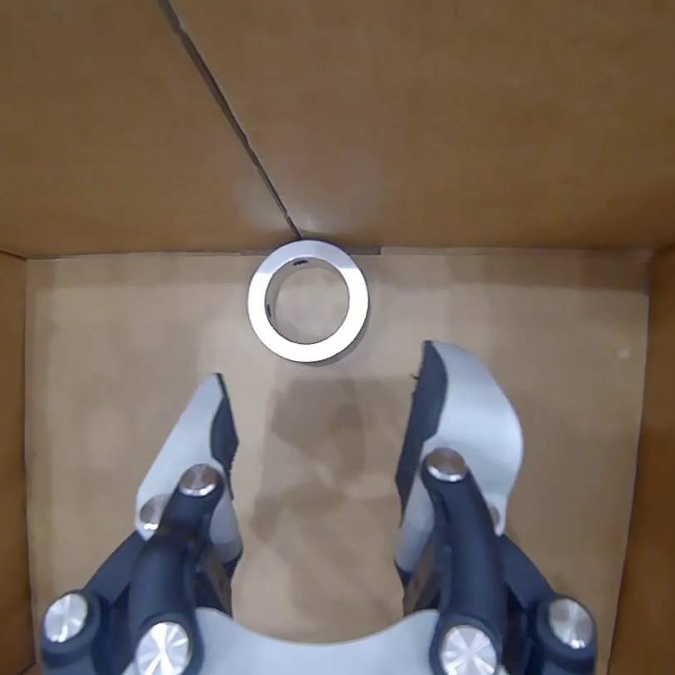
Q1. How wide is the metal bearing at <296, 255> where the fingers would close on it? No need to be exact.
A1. Around 2 inches, I'd say.

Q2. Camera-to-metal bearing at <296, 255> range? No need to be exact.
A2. Looks like 6 inches.

